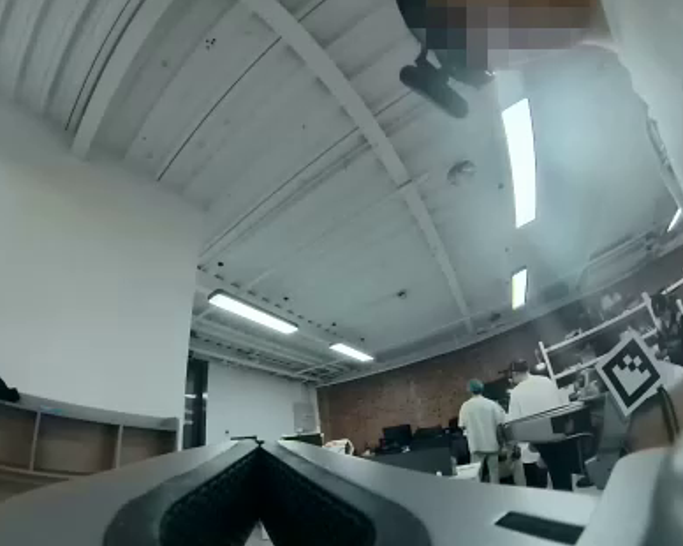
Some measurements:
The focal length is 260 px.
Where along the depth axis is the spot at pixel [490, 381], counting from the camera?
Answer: 4.59 meters
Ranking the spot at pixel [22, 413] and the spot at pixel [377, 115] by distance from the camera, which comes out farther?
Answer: The spot at pixel [377, 115]
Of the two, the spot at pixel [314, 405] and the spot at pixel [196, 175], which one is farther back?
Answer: The spot at pixel [314, 405]
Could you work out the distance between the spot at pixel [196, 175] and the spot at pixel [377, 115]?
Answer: 1.30 meters
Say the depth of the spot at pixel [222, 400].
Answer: 3.84 meters
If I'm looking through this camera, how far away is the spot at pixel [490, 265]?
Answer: 3.48 meters
